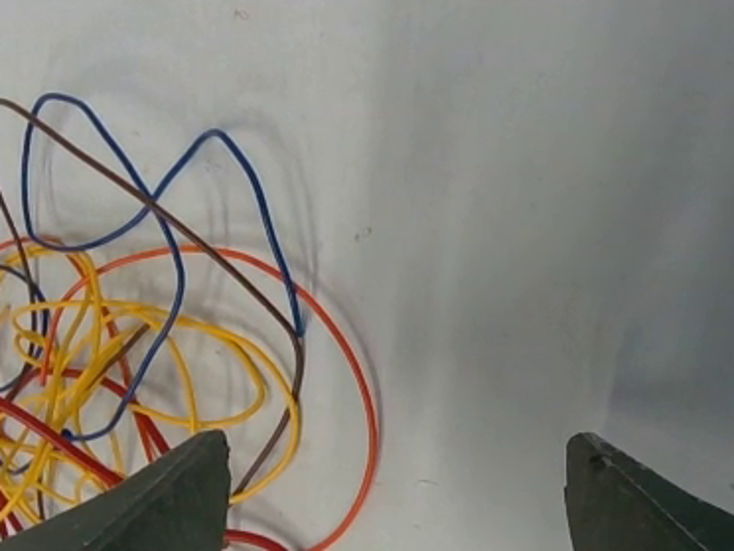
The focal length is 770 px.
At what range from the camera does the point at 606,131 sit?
150 mm

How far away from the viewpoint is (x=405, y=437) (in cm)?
19.0

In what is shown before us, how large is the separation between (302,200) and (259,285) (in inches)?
1.13

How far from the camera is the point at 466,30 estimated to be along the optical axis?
166 mm

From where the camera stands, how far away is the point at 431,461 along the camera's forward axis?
7.31 inches

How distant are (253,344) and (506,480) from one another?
82 millimetres

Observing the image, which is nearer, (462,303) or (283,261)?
(462,303)

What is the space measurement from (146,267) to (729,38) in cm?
17.5

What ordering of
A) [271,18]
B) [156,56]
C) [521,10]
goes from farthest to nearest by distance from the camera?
[156,56], [271,18], [521,10]

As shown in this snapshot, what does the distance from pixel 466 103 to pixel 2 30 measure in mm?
189

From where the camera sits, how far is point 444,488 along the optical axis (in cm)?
18.4

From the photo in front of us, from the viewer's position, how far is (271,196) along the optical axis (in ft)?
0.68

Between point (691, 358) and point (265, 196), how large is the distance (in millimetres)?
116

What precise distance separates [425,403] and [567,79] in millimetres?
80

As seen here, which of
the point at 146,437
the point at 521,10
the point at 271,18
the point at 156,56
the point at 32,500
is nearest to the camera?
the point at 521,10

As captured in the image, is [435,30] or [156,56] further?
[156,56]

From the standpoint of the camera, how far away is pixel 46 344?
0.28 m

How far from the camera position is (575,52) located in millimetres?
152

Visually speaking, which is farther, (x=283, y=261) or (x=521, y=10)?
(x=283, y=261)

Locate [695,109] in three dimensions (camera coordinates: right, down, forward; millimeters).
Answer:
(59, -29, 139)

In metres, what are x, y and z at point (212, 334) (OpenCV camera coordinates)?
(-0.045, 0.017, 0.225)

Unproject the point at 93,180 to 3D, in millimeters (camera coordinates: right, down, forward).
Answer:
(-88, -30, 256)

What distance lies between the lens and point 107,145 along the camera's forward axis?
0.25 m
